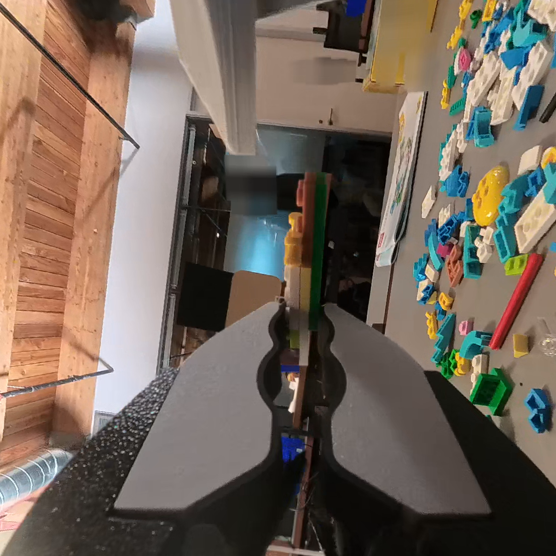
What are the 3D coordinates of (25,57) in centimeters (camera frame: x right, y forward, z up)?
(-178.0, 306.0, 150.9)

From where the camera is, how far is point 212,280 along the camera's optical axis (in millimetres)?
1730

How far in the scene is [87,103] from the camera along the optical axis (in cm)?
433.4

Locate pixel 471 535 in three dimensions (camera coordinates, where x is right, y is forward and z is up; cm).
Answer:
(3.1, 5.2, -4.2)

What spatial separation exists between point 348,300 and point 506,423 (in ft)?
5.274

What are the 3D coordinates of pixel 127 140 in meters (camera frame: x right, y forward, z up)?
(-1.572, 4.356, 1.381)

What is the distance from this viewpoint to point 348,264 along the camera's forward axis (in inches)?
155.94

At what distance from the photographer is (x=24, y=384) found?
3.538 metres

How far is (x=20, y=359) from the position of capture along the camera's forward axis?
3494 mm

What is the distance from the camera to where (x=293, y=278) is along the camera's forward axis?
11.6 centimetres

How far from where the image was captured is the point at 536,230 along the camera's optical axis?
5.88 inches

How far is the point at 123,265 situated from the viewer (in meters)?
4.174

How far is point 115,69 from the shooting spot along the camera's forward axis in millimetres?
4356
